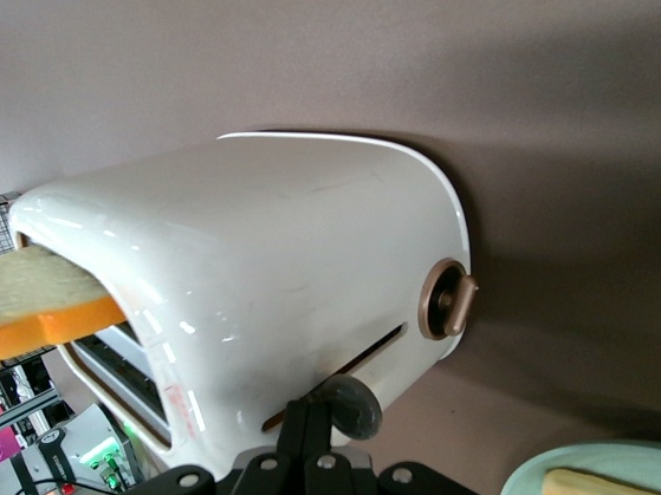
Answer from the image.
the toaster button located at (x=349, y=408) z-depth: 15 cm
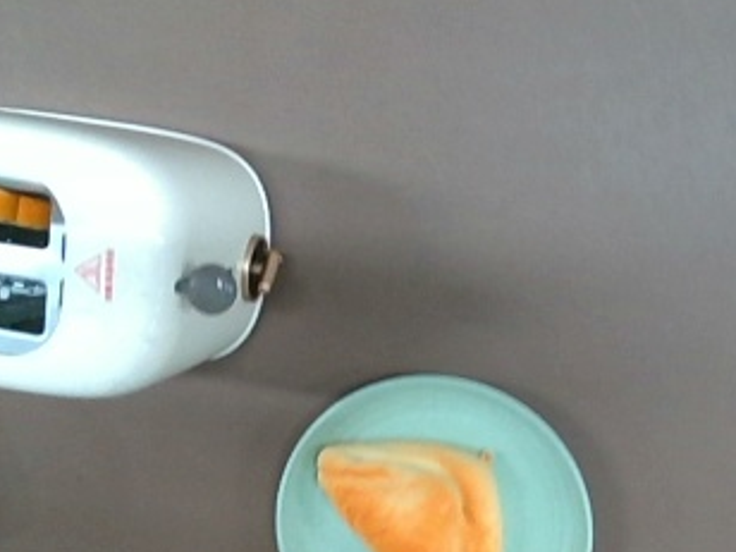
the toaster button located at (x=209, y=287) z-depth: 44 cm
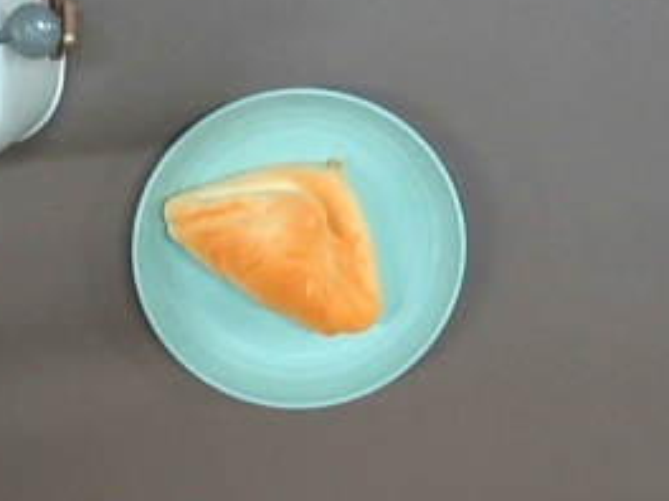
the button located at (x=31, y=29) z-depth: 42 cm
